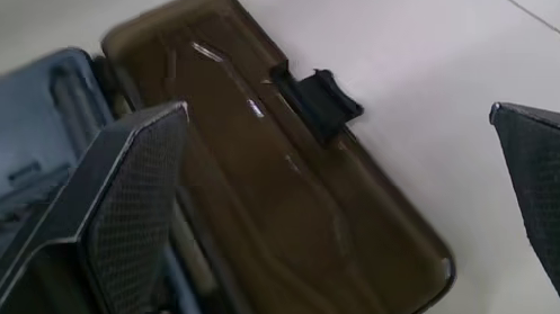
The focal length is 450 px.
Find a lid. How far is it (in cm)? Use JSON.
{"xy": [335, 261], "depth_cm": 17.3}
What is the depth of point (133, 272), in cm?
6.9
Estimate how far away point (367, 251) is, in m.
0.174
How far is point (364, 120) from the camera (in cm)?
21.6
